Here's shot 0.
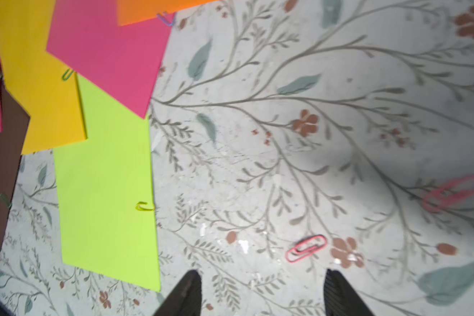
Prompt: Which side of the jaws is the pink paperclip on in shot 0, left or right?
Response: Right.

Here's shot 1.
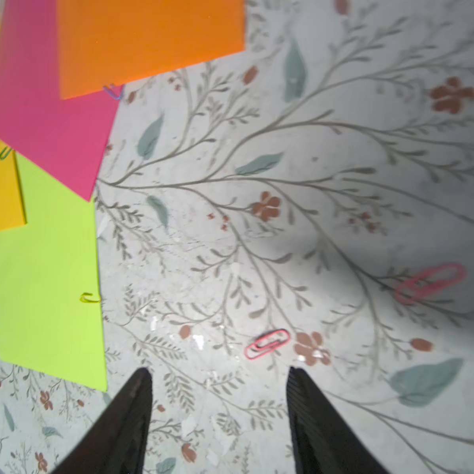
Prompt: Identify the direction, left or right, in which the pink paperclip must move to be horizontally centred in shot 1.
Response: Left.

